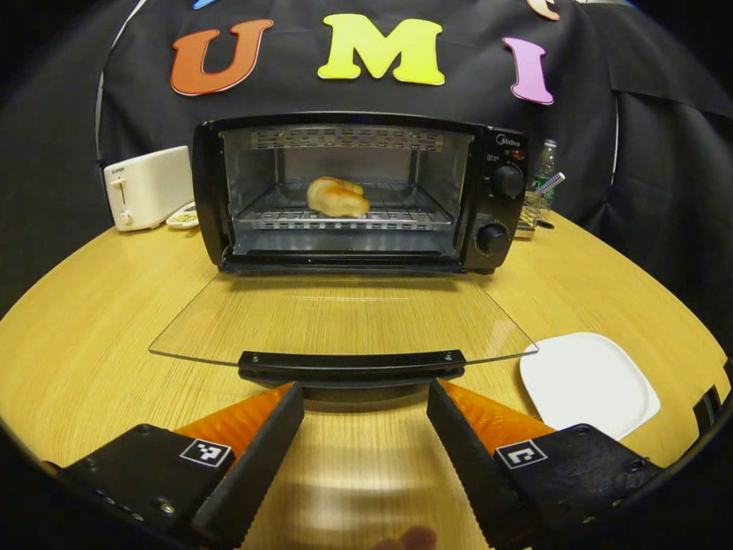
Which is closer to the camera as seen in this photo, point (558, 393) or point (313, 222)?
point (558, 393)

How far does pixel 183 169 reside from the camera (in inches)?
18.28

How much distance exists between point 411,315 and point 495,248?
0.378 ft

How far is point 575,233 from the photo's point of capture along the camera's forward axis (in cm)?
46.7

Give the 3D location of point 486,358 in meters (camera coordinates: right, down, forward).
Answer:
(0.096, 0.076, 0.201)

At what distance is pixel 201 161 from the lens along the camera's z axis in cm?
20.5

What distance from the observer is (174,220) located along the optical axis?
1.281 ft

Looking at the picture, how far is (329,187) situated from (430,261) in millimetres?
137

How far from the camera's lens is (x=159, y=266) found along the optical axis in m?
0.299

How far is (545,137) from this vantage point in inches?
23.35

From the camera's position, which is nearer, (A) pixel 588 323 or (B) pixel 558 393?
(B) pixel 558 393

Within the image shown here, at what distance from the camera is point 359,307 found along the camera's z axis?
257 millimetres

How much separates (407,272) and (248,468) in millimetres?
271

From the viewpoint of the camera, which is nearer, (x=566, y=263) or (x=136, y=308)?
(x=136, y=308)

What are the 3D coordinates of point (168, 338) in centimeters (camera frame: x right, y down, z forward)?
(-17.5, 6.5, 19.9)

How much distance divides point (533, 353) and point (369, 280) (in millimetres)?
181

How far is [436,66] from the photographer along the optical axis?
50.9 centimetres
